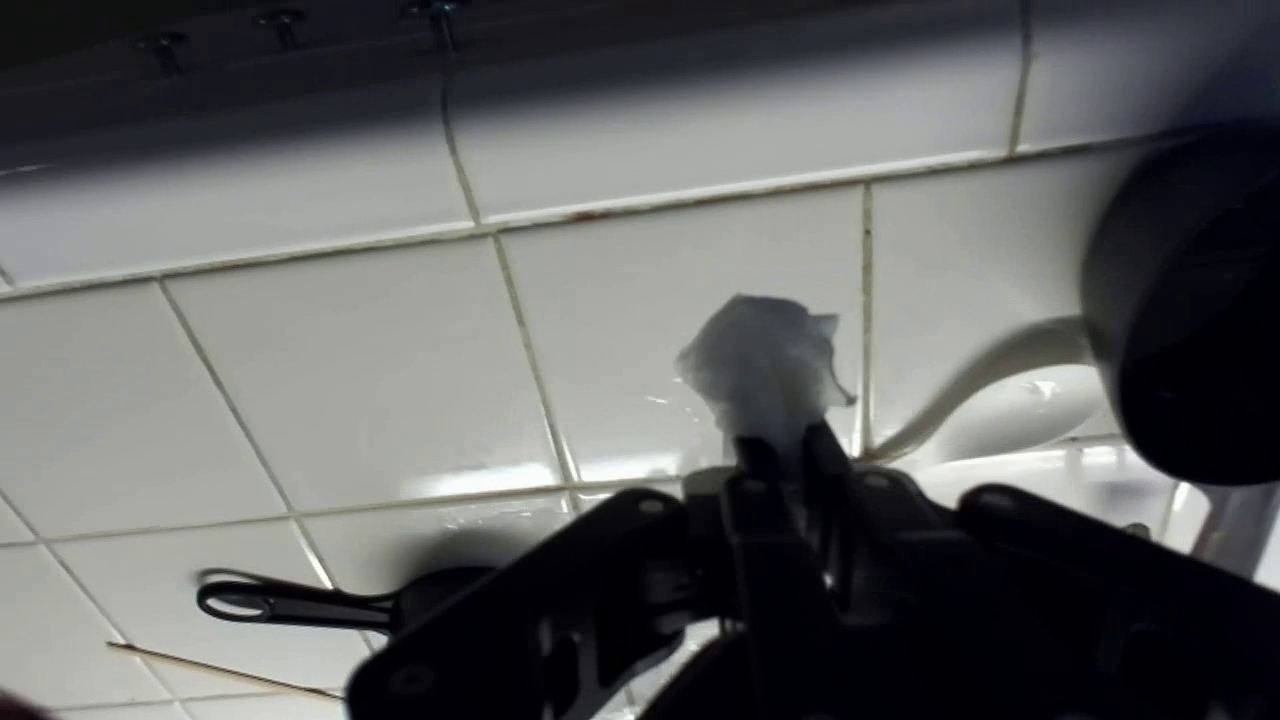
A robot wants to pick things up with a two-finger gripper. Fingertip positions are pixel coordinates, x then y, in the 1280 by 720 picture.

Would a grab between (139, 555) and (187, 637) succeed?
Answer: No

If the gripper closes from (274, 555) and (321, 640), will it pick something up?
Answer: Yes

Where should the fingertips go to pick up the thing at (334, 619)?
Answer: [[304, 565], [329, 636]]

